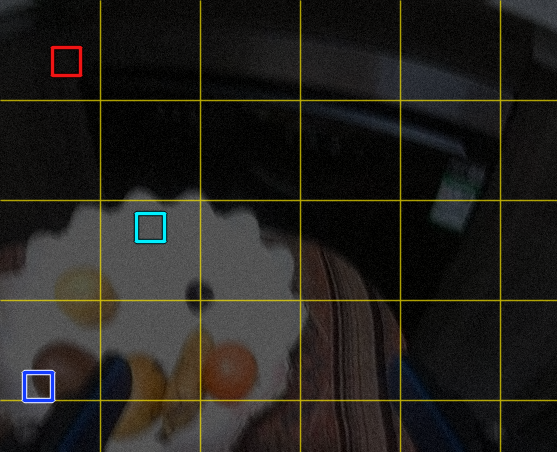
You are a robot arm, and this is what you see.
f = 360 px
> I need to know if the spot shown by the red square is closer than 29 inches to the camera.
Yes.
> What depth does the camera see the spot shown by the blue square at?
8.6 inches.
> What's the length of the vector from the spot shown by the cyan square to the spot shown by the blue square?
7.9 inches.
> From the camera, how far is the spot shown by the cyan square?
14.3 inches.
